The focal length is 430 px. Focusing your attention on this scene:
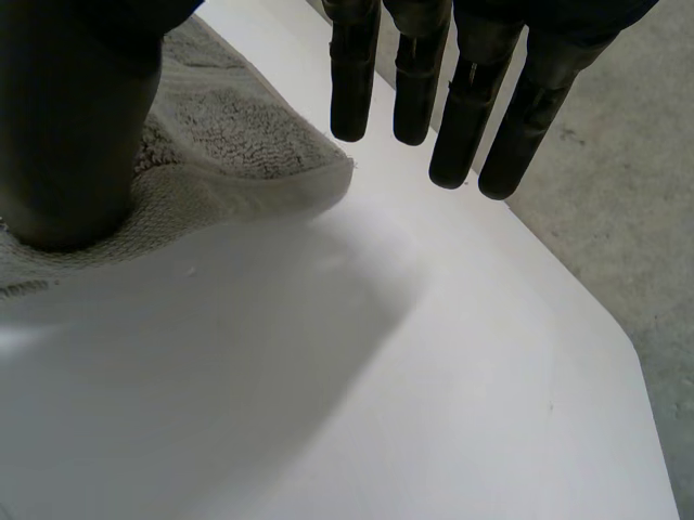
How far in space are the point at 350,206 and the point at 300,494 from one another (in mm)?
165

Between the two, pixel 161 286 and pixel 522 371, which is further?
pixel 522 371

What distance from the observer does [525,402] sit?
247mm

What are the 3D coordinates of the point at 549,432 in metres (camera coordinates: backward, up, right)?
(-0.244, -0.102, 0.119)

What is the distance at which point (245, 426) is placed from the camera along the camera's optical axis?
13.2 centimetres

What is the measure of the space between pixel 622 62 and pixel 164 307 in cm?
52.1

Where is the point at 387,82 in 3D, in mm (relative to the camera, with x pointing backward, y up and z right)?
(-561, 229, 59)

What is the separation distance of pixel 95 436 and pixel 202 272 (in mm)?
65

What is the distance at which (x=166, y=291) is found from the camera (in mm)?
142

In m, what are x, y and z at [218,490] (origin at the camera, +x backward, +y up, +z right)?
(-0.116, -0.064, -0.034)

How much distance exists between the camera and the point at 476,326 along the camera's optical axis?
26.6 cm

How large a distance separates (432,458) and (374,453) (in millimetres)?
31

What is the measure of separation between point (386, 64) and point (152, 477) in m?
0.56

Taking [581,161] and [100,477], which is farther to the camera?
[581,161]

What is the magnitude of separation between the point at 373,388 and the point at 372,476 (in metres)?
0.03

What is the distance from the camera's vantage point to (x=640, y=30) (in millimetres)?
435

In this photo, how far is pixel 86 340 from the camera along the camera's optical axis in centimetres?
11.7

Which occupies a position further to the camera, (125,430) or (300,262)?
(300,262)

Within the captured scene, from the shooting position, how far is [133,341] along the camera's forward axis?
125 mm

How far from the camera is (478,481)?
184mm

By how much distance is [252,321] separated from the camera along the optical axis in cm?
15.7

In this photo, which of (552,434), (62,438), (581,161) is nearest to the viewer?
(62,438)

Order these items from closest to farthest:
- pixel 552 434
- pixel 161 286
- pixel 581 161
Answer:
pixel 161 286, pixel 552 434, pixel 581 161
